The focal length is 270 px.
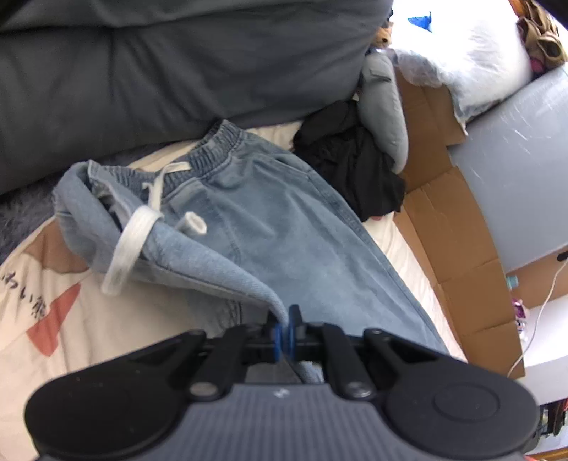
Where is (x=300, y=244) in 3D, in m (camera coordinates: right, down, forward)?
(0.030, -0.008, 0.387)

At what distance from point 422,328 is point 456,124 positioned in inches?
20.10

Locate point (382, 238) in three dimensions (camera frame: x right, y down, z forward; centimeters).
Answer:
(21.2, -2.2, 52.8)

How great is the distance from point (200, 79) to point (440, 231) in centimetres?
72.0

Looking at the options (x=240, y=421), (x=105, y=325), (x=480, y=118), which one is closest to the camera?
(x=240, y=421)

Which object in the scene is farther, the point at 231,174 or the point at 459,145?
the point at 459,145

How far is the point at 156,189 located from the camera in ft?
0.916

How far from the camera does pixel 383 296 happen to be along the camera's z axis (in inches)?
18.30

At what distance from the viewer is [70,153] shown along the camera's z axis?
21.8 centimetres

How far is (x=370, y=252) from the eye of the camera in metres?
0.463

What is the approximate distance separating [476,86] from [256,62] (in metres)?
0.523

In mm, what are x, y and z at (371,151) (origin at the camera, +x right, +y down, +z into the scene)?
(174, -188, 463)

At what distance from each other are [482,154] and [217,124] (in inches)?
25.67

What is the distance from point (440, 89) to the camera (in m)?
0.492

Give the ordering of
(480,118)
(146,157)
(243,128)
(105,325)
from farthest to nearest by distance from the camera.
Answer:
(480,118) > (243,128) > (146,157) > (105,325)

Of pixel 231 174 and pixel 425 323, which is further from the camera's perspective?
pixel 425 323

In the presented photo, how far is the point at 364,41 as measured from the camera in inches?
13.51

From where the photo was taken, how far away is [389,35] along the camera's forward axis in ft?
1.322

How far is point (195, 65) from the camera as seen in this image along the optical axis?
0.249 meters

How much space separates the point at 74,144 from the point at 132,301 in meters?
0.190

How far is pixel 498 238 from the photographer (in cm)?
56.8

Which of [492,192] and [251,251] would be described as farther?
[492,192]

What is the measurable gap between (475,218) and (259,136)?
611 millimetres
